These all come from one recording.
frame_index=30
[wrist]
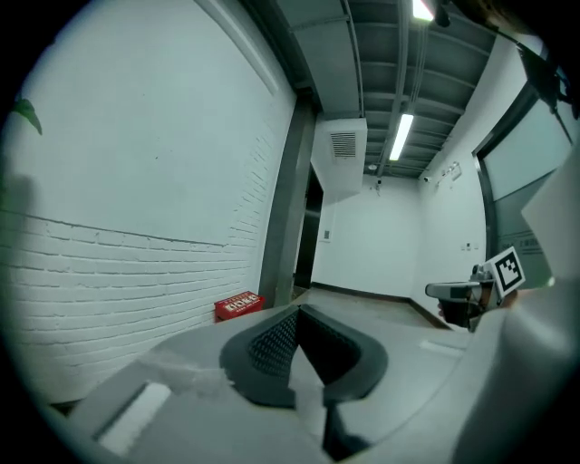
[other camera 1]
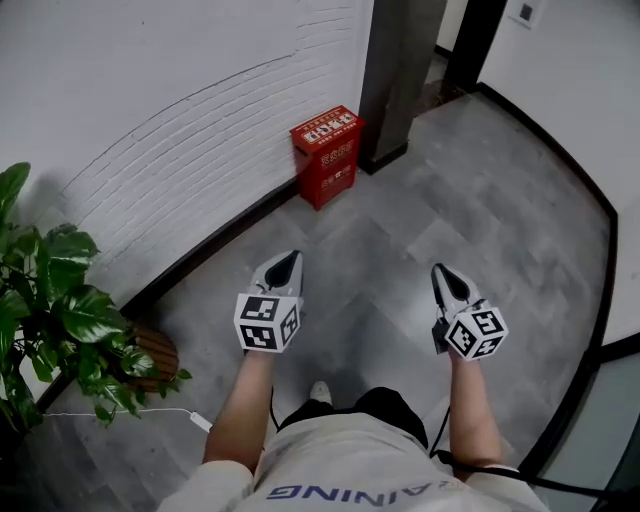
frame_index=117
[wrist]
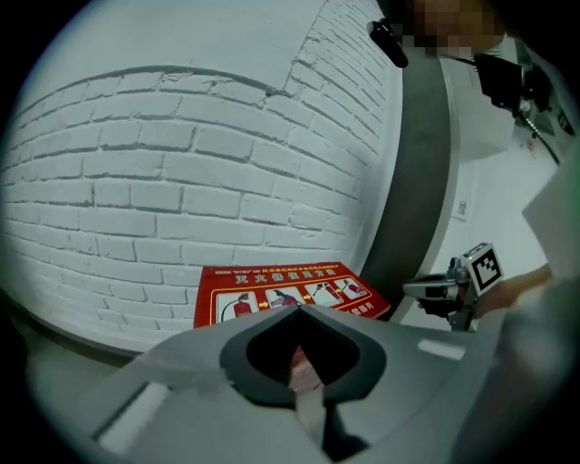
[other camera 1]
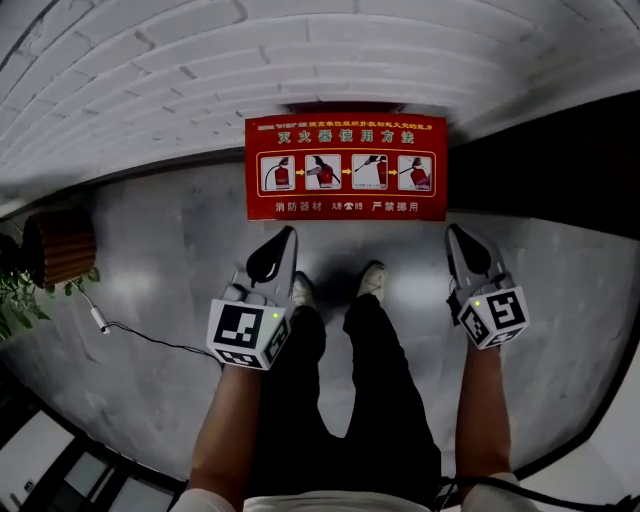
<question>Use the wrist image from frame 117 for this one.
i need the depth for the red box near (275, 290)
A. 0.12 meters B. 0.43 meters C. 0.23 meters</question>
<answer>C.</answer>
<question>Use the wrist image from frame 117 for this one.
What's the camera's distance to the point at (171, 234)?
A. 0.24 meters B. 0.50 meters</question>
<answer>A.</answer>
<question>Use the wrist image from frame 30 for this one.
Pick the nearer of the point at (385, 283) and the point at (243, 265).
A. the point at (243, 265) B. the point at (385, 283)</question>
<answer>A.</answer>
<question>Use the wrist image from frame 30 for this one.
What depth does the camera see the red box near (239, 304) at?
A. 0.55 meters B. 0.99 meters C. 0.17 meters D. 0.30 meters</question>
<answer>B.</answer>
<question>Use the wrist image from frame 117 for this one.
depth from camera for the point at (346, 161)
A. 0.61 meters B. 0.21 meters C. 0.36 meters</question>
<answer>C.</answer>
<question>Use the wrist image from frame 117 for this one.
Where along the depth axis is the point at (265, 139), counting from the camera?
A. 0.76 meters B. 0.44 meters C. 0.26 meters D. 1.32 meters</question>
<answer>C.</answer>
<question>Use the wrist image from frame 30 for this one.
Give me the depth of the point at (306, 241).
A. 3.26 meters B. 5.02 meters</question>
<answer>A.</answer>
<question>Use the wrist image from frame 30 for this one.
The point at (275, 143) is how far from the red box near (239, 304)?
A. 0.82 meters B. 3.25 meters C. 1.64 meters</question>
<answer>C.</answer>
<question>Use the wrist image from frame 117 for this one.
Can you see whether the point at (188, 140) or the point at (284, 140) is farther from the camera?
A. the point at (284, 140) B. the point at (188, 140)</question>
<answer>A.</answer>
